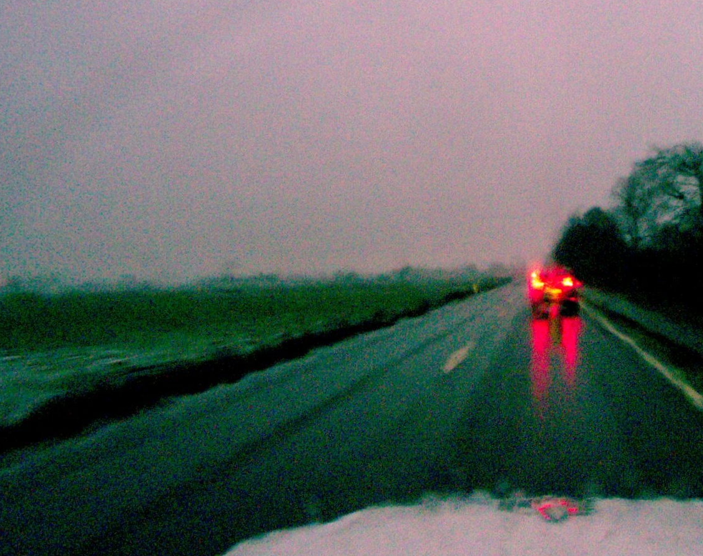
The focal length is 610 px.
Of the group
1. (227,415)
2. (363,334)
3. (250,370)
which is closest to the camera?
(227,415)

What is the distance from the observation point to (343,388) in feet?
29.2

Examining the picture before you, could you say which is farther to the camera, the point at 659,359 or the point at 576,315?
the point at 576,315

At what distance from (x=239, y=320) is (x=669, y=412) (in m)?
38.8

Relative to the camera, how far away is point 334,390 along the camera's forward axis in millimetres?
8856

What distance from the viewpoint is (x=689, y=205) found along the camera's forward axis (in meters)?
36.1

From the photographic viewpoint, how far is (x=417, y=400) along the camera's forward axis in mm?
7448

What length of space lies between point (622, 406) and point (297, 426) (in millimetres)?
3559

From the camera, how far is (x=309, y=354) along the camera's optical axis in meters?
14.0

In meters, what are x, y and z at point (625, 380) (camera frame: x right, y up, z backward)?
(3.78, -1.45, -7.82)

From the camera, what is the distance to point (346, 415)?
718cm

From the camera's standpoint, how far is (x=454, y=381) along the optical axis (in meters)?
8.63

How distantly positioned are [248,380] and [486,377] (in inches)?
167

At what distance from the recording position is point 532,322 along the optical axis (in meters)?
21.2

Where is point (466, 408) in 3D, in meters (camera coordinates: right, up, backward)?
(1.32, -1.49, -6.89)

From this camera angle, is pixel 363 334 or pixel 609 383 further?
pixel 363 334

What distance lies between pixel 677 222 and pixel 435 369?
31.5m

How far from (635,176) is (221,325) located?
28.1 m

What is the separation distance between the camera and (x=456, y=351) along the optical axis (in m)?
11.0

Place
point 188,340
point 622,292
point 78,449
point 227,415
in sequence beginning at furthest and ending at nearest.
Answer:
point 622,292 → point 188,340 → point 227,415 → point 78,449

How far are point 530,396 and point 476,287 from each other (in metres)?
46.2

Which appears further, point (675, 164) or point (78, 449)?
point (675, 164)

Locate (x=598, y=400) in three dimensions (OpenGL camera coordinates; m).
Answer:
(2.86, -1.45, -6.66)
